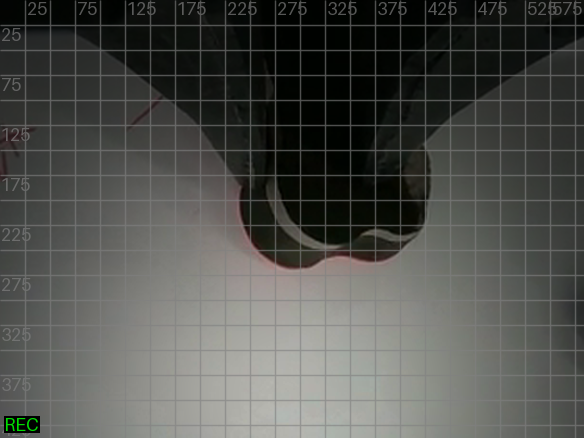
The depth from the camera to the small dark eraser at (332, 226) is 0.147 m.
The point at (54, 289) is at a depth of 0.162 m.
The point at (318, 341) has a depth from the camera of 0.162 m.
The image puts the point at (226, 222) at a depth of 0.169 m.
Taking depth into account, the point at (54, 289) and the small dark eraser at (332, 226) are 0.062 m apart.
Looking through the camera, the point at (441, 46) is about 0.084 m away.
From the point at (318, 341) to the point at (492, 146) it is 0.062 m.
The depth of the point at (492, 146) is 0.178 m.
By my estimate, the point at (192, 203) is 0.170 m from the camera.
